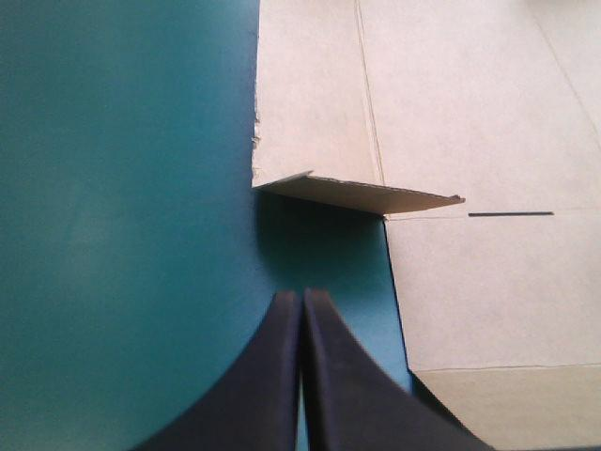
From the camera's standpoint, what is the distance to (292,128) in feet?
1.101

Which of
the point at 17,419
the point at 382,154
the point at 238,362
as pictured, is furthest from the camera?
the point at 382,154

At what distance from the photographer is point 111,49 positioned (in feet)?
1.400

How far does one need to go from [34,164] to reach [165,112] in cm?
10.5

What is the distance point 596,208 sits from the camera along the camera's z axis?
13.33 inches

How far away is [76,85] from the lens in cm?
39.8

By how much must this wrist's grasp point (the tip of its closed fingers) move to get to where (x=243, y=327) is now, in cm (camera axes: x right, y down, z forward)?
(-3.4, 4.5, 16.5)

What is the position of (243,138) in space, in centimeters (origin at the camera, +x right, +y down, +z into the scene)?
(-4.2, -5.1, 37.0)

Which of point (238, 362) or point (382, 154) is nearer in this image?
point (238, 362)

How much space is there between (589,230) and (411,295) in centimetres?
14.0

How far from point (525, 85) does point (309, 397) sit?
0.398 m

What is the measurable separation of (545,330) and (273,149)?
0.205 m

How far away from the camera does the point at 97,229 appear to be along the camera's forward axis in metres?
0.320

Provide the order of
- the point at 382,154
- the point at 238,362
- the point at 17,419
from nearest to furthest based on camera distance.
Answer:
the point at 238,362
the point at 17,419
the point at 382,154

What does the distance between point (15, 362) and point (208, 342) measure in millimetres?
110

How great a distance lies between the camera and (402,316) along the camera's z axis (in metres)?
0.291

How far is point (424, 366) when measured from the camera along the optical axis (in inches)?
10.79

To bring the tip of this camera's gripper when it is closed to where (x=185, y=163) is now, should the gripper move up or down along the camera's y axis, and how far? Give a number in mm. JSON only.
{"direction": "up", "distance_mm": 62}

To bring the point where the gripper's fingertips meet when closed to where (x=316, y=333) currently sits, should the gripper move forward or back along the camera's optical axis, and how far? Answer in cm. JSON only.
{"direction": "back", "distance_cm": 2.7}

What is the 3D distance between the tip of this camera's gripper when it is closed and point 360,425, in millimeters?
57

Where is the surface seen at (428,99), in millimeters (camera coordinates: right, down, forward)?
(113, -88, 398)

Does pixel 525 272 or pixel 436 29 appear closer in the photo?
pixel 525 272

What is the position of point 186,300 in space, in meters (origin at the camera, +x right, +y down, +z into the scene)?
(-0.069, 0.062, 0.293)

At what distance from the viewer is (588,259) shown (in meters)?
0.315

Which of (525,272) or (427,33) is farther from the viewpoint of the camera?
(427,33)

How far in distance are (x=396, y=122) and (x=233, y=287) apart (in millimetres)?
192

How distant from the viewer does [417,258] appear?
0.313 m
